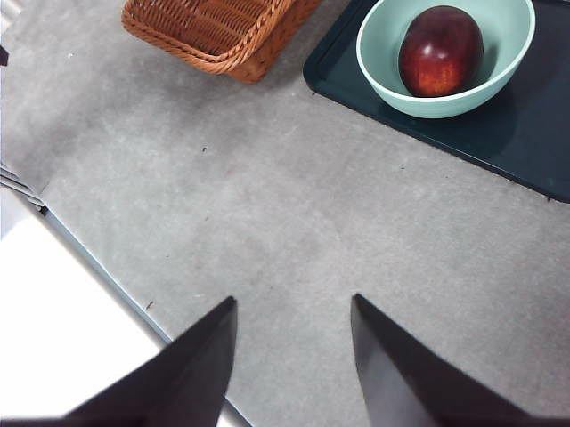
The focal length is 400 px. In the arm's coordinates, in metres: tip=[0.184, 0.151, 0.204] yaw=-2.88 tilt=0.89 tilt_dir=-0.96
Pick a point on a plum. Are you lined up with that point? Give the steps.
Plum: pixel (439, 50)
Going straight down, the gripper lands at: (392, 364)
Error right in the image ~ 0.062 m
Error up in the image ~ 0.202 m
Image right, in the arm's axes = (cos(yaw), sin(yaw)) = (cos(-2.88), sin(-2.88)) = (-0.966, -0.259)
Image up, in the arm's axes = (-sin(yaw), cos(yaw)) = (0.259, -0.966)
Move = error right * image right + error up * image up = 0.062 * (-0.966, -0.259) + 0.202 * (0.259, -0.966) = (-0.008, -0.211) m
Target = tip + move = (0.184, 0.151) + (-0.008, -0.211) = (0.176, -0.060) m
Distance to move = sqrt((-0.008)**2 + (-0.211)**2) = 0.211 m
Lined up (within 0.02 m)? 0.211 >= 0.02, so no
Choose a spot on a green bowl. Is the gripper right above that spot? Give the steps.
Green bowl: pixel (382, 76)
Going straight down, the gripper lands at: (392, 364)
Error right in the image ~ 0.020 m, after correcting for the viewing angle (in raw pixels, the point is left of the landing spot)
Error up in the image ~ 0.210 m
Image right, in the arm's axes = (cos(yaw), sin(yaw)) = (cos(-2.88), sin(-2.88)) = (-0.966, -0.259)
Image up, in the arm's axes = (-sin(yaw), cos(yaw)) = (0.259, -0.966)
Move = error right * image right + error up * image up = 0.020 * (-0.966, -0.259) + 0.210 * (0.259, -0.966) = (0.035, -0.208) m
Target = tip + move = (0.184, 0.151) + (0.035, -0.208) = (0.219, -0.057) m
Distance to move = sqrt(0.035**2 + (-0.208)**2) = 0.211 m
Lined up (within 0.02 m)? 0.211 >= 0.02, so no
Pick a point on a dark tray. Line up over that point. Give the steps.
Dark tray: pixel (534, 150)
Going straight down, the gripper lands at: (392, 364)
Error right in the image ~ 0.116 m
Error up in the image ~ 0.142 m
Image right, in the arm's axes = (cos(yaw), sin(yaw)) = (cos(-2.88), sin(-2.88)) = (-0.966, -0.259)
Image up, in the arm's axes = (-sin(yaw), cos(yaw)) = (0.259, -0.966)
Move = error right * image right + error up * image up = 0.116 * (-0.966, -0.259) + 0.142 * (0.259, -0.966) = (-0.075, -0.167) m
Target = tip + move = (0.184, 0.151) + (-0.075, -0.167) = (0.109, -0.016) m
Distance to move = sqrt((-0.075)**2 + (-0.167)**2) = 0.183 m
Lined up already (within 0.02 m)? 0.183 >= 0.02, so no
